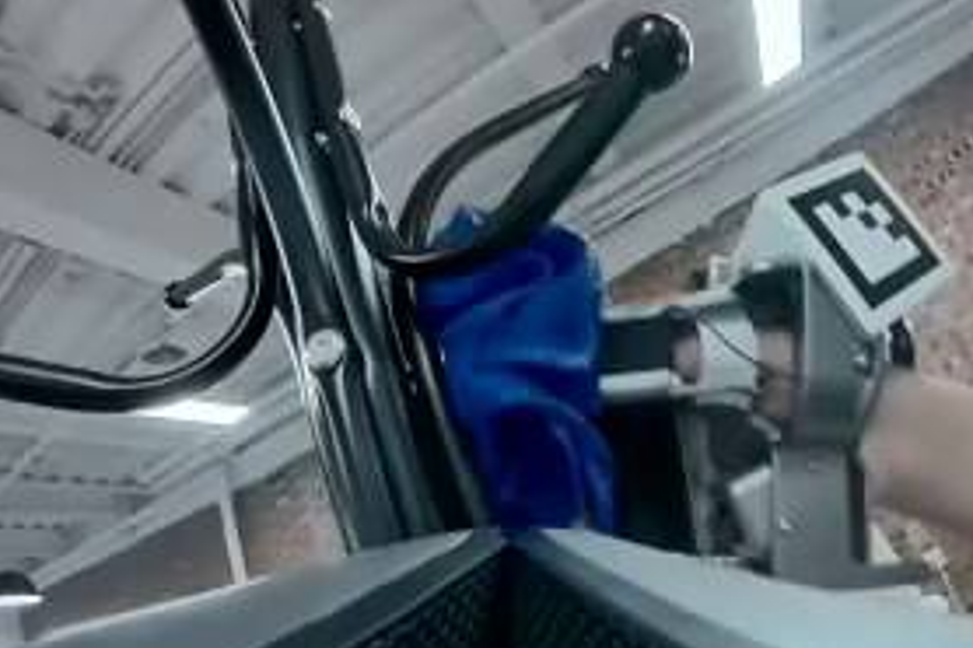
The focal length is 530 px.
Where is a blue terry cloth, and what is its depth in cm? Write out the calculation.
Position in the image: (516, 327)
Edges: (456, 419), (598, 370)
Apparent span = √((598 − 456)² + (419 − 370)²) = 150 px
True span ≈ 4.5 cm
Depth = focal length × true span / apparent span = 530 × 4.5 / 150 = 15.9 cm
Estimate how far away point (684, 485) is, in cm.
19.4
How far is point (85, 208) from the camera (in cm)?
158.5
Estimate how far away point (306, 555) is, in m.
3.21
